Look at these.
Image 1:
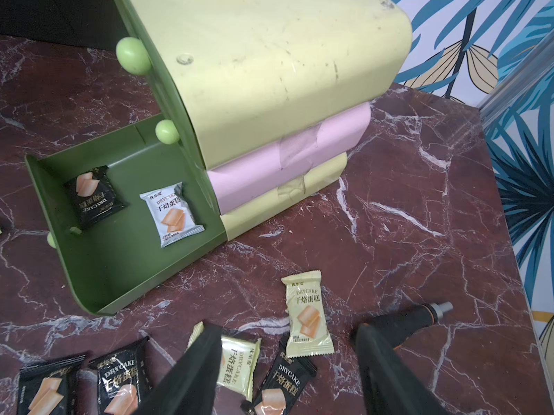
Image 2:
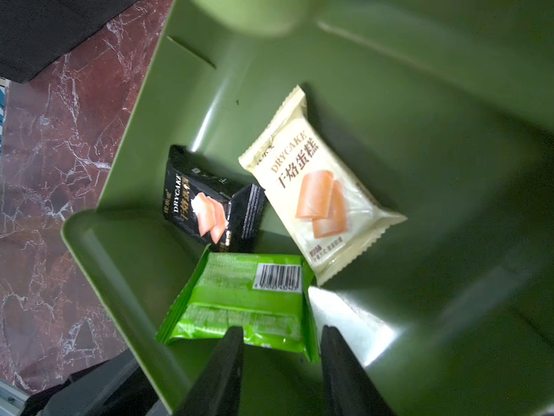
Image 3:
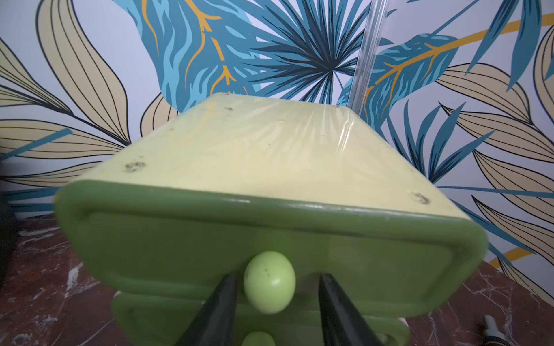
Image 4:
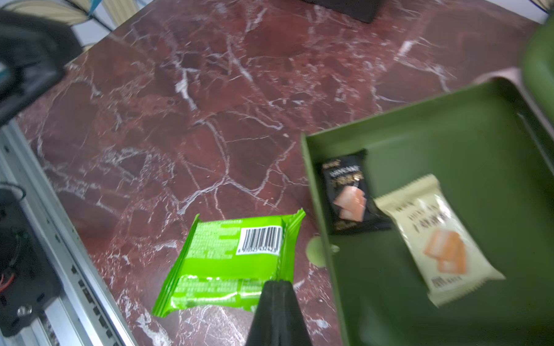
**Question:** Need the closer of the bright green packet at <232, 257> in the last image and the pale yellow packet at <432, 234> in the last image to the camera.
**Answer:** The bright green packet.

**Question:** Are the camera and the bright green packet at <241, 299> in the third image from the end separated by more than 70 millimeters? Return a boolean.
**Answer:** True

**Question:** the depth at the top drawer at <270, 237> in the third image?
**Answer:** 86 millimeters.

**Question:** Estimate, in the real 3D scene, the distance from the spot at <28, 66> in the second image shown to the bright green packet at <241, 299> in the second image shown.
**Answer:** 522 millimeters.

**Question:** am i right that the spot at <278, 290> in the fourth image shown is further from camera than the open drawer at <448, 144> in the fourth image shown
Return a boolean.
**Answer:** False

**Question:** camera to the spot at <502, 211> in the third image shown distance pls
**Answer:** 379 millimeters.

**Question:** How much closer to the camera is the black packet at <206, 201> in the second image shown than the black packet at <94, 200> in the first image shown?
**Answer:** 169 millimeters.

